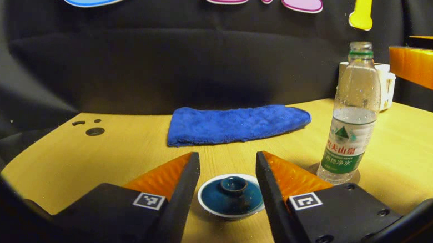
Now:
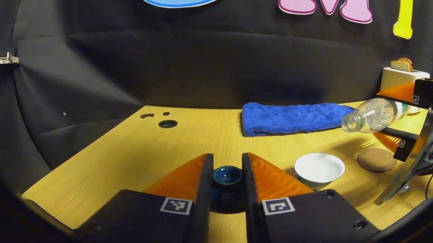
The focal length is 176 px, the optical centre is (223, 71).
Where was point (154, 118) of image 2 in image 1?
[84, 125]
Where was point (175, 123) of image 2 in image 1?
[102, 131]
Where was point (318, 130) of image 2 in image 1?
[257, 138]
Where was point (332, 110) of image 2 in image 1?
[277, 113]
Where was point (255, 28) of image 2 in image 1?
[176, 23]
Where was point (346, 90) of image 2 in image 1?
[297, 90]
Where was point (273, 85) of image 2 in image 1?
[204, 87]
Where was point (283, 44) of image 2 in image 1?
[211, 39]
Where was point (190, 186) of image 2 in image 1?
on the gripper
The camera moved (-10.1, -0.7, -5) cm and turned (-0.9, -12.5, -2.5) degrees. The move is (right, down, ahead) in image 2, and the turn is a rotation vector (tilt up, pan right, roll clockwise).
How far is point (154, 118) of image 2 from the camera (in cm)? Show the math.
In image 1: (84, 125)
Lens distortion: too large to triangulate
Depth by eye ≈ 49.3 cm
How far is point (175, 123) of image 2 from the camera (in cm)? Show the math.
In image 1: (102, 131)
Lens distortion: too large to triangulate
Depth by eye ≈ 46.9 cm
